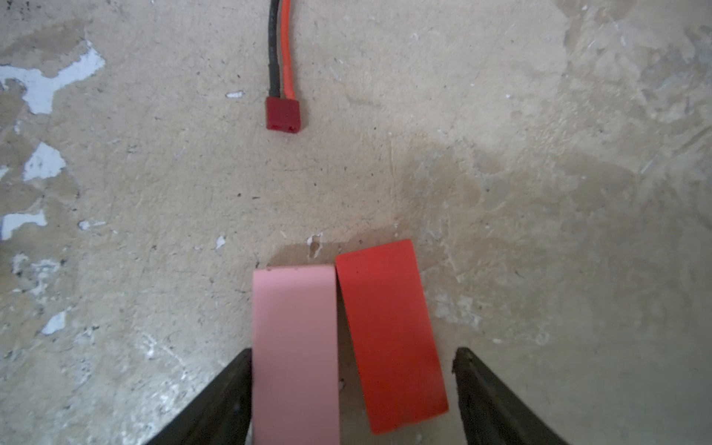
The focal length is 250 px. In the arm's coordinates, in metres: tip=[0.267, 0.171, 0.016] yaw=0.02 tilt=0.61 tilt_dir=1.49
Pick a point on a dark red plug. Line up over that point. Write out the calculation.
Dark red plug: at (283, 108)
Spot straight below the gripper: (352, 364)
Offset right in the image ~ -0.028 m
Offset up in the image ~ 0.094 m
Image right, in the arm's axes = (cos(yaw), sin(yaw)) = (cos(0.02), sin(0.02)) = (1.000, 0.020)
Image up, in the arm's axes = (-sin(yaw), cos(yaw)) = (-0.020, 1.000)
Move = offset right * image right + offset up * image up = -0.028 * (1.000, 0.020) + 0.094 * (-0.020, 1.000) = (-0.030, 0.093) m
New position = tip + move = (0.267, 0.171) + (-0.030, 0.093) = (0.237, 0.264) m
Length of the move = sqrt((-0.030)**2 + 0.093**2) = 0.098 m
Already lined up (within 0.02 m)? 0.098 >= 0.02, so no
